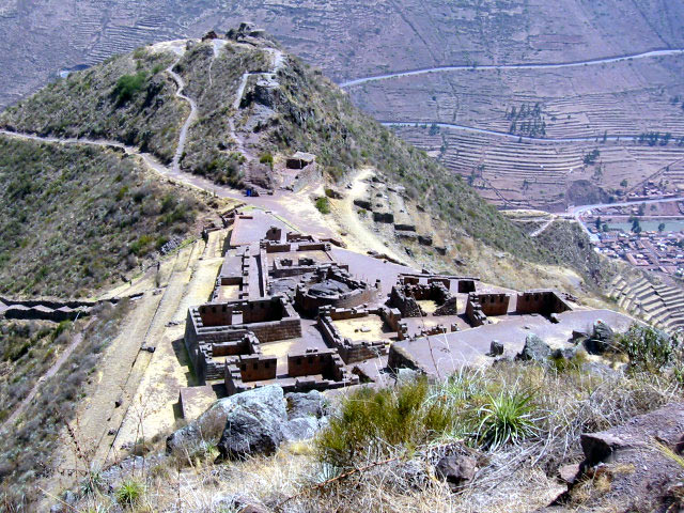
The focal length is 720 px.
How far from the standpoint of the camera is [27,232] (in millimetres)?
52688

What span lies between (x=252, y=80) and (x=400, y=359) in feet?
156

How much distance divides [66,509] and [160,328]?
16.1 m

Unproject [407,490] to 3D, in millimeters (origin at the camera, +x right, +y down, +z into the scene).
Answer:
(703, 2496, 7742)

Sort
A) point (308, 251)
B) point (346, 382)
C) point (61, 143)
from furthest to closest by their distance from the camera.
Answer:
1. point (61, 143)
2. point (308, 251)
3. point (346, 382)

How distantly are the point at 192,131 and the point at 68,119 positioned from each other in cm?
1848

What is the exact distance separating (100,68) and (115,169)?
89.6 ft

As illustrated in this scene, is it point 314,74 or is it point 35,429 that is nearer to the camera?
point 35,429

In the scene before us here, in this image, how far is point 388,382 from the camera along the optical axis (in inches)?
618

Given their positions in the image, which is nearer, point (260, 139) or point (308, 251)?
point (308, 251)

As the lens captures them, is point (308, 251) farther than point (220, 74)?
No

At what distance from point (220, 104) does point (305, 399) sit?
48769 millimetres

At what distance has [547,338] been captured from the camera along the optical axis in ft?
78.0

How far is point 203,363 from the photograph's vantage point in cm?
2122

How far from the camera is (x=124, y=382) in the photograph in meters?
22.2

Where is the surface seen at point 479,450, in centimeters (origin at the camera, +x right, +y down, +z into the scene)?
(161, 228, 850)

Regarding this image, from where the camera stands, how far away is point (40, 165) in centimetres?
6266

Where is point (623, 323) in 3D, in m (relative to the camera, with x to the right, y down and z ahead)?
(10.00, 2.37, 25.72)

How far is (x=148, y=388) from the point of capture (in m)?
21.0

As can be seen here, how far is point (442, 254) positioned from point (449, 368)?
33.9 m

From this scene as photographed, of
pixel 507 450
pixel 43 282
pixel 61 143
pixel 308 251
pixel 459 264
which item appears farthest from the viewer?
pixel 61 143

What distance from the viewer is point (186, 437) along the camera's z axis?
43.5 feet

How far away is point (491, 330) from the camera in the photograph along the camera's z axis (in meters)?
23.5
